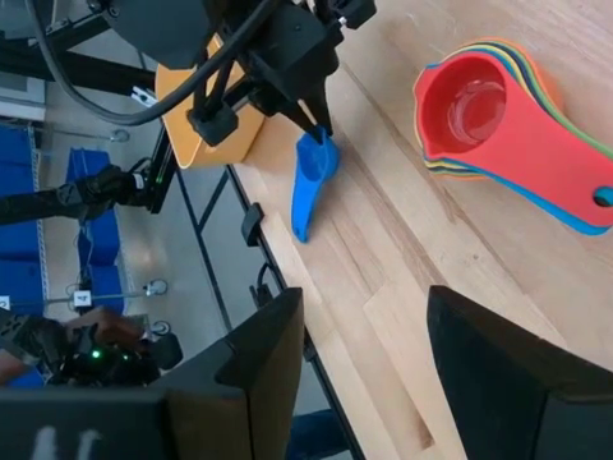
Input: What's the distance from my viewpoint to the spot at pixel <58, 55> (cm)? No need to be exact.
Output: 56
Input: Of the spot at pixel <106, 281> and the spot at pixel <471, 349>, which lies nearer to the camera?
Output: spot at pixel <471, 349>
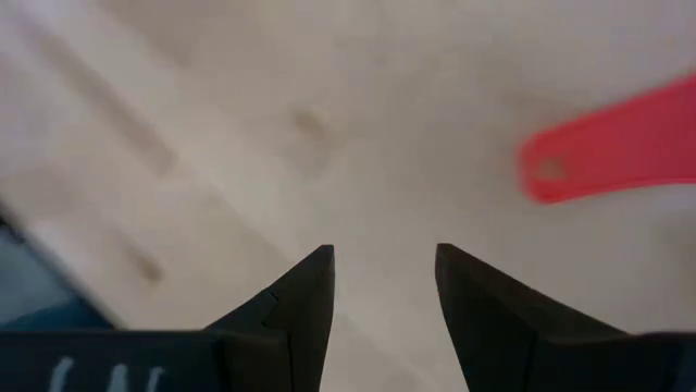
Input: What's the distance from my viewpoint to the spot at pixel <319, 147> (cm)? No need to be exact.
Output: 18
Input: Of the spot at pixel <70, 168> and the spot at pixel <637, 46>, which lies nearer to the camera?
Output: spot at pixel <637, 46>
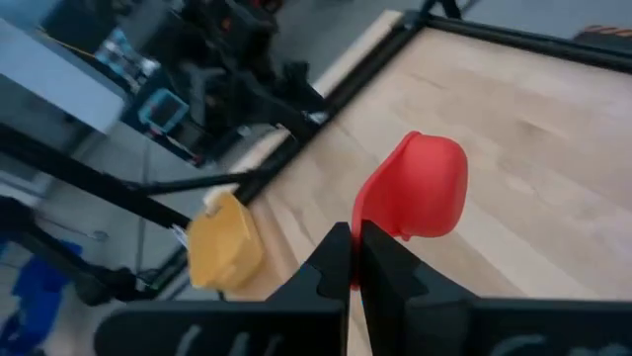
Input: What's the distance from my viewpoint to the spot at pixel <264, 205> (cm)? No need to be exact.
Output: 75
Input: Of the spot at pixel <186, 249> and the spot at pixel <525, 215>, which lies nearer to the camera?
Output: spot at pixel <525, 215>
